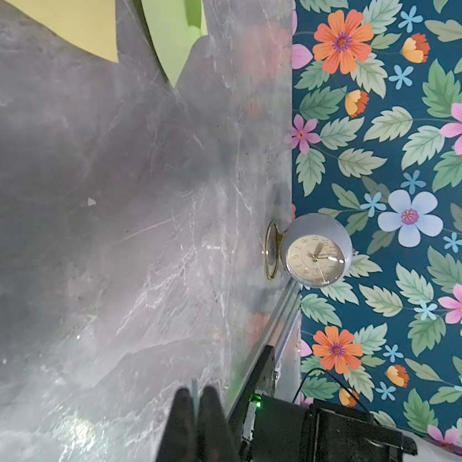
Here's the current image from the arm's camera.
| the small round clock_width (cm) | 9 |
